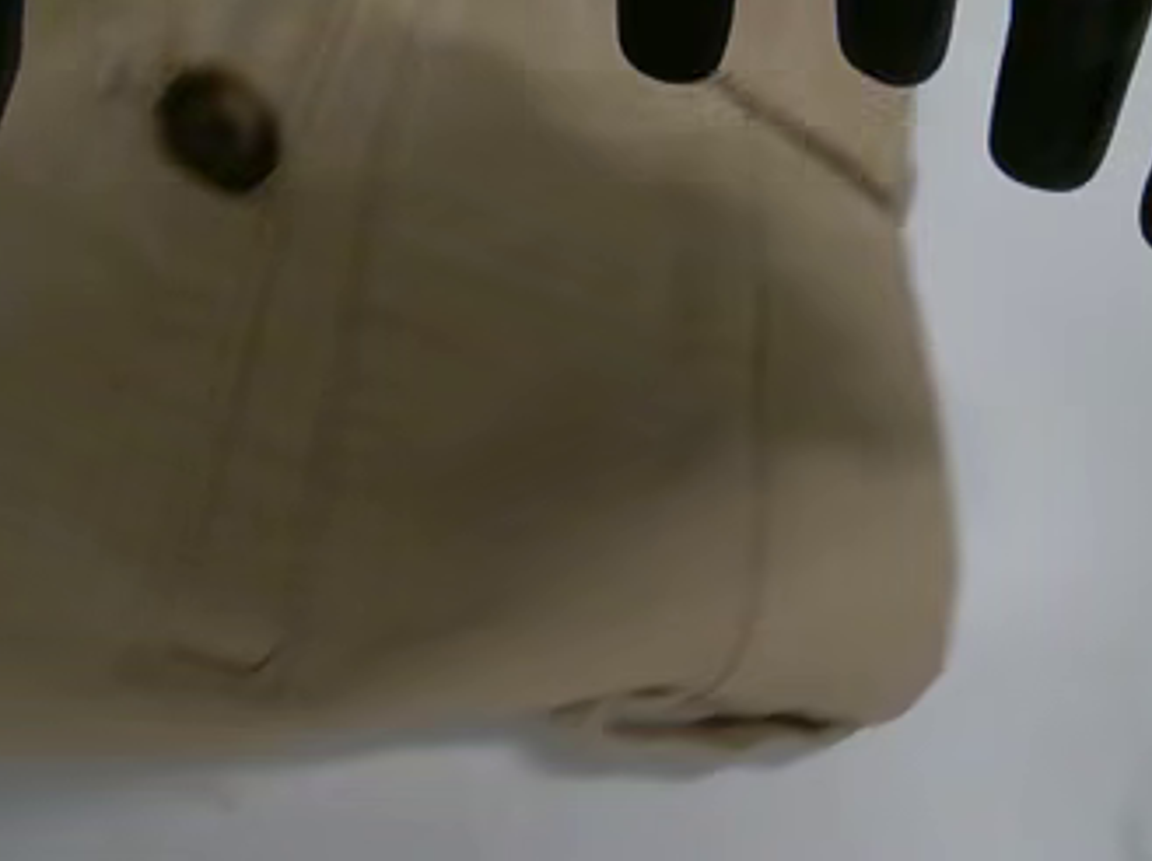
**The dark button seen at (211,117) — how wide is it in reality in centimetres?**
Roughly 1.6 cm

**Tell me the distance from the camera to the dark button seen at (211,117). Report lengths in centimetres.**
Roughly 18.4 cm

